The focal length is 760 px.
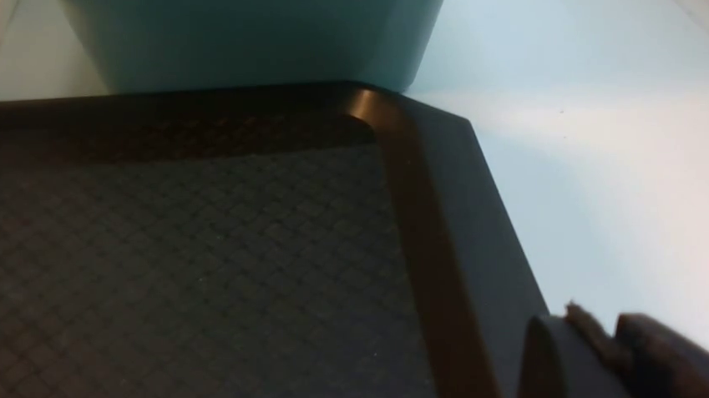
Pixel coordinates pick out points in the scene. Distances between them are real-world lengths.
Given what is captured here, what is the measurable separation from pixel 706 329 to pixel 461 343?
10.3cm

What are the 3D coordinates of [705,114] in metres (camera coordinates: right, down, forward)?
(0.190, -0.046, 0.423)

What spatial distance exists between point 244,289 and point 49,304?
0.08 meters

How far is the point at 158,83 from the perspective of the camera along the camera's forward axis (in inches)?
15.89

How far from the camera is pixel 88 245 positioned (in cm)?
32.8

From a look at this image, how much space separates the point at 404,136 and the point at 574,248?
96 millimetres

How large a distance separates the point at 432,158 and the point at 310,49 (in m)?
0.09

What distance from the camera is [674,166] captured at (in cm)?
38.9

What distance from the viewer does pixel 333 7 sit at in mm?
368

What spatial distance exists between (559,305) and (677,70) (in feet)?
0.69

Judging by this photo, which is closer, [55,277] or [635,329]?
[635,329]

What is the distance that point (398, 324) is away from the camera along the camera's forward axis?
30.1 centimetres

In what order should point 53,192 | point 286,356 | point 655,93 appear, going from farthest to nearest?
point 655,93
point 53,192
point 286,356

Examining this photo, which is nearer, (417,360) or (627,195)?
(417,360)

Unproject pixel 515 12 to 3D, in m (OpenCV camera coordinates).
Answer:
(0.109, -0.127, 0.516)

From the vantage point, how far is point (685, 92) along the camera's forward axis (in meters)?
0.44

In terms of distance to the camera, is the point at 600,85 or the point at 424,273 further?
the point at 600,85

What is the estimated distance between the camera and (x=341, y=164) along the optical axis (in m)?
0.38

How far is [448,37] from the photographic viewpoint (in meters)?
0.49

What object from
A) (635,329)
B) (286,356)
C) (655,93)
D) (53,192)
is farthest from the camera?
(655,93)

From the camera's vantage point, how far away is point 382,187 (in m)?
0.36

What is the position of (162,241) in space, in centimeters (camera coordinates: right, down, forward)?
(-8.5, 1.9, 33.1)

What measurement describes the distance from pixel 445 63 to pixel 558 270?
0.581 ft
